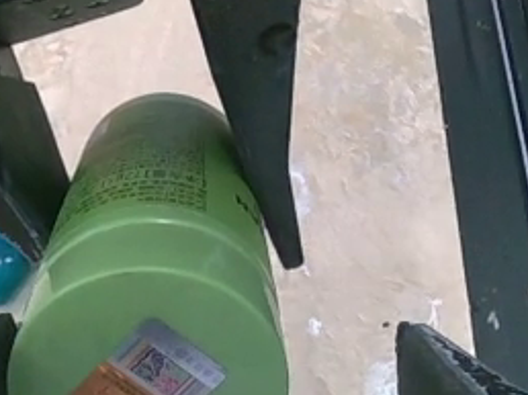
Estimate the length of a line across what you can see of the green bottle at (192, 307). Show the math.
Real size ≈ 4.7 cm
Edge pixels: (42, 265), (282, 333)
Size in pixels = √((282 - 42)² + (333 - 265)²) = 249 px
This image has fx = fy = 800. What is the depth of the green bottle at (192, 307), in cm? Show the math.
Distance from the camera = focal length · real size / size in pixels = 800 · 4.7 / 249 = 15.1 cm
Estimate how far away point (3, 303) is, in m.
0.40
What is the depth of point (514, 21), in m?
0.44
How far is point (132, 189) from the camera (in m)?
0.17
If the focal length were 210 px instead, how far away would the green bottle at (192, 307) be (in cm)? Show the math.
Distance from the camera = focal length · real size / size in pixels = 210 · 4.7 / 249 = 4.0 cm
